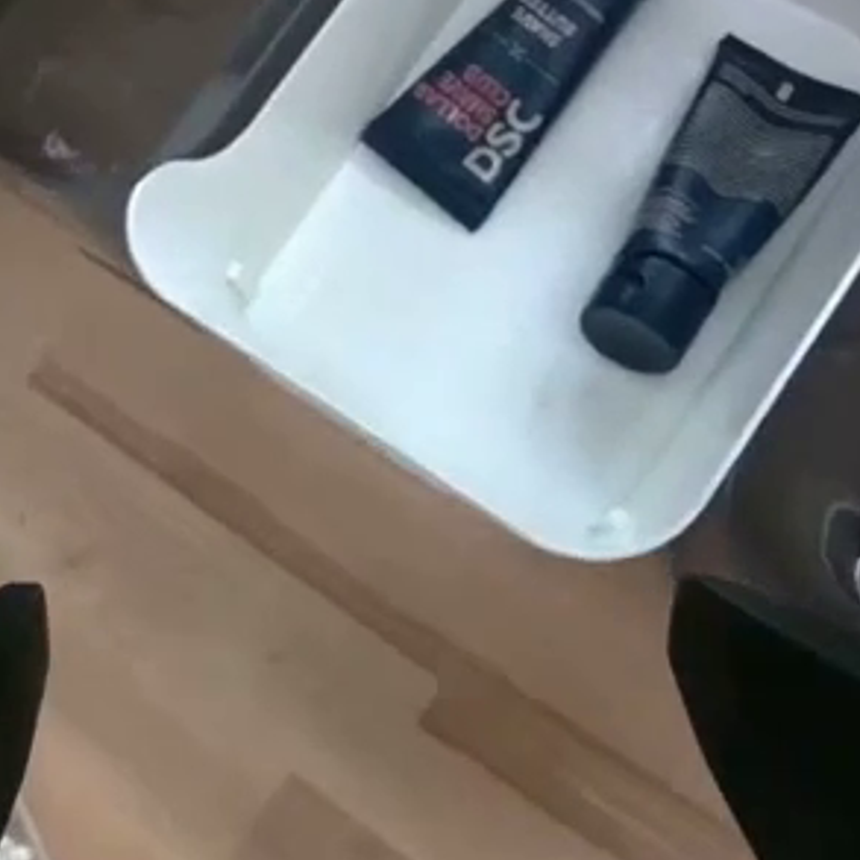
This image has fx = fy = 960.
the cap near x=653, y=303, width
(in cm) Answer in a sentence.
The width across the cap near x=653, y=303 works out to 2.7 cm.
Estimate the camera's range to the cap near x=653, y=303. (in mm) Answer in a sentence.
The estimated depth of the cap near x=653, y=303 from the camera is 243 mm.
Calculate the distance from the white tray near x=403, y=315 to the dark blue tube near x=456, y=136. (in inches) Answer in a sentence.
The segment joining the white tray near x=403, y=315 and the dark blue tube near x=456, y=136 has a length of 2.1 in.
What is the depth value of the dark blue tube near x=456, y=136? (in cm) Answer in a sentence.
Seen from the camera, the dark blue tube near x=456, y=136 lies at a depth of 27.9 cm.
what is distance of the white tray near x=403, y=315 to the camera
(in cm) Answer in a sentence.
From the lens, the white tray near x=403, y=315 is about 28.1 cm away.
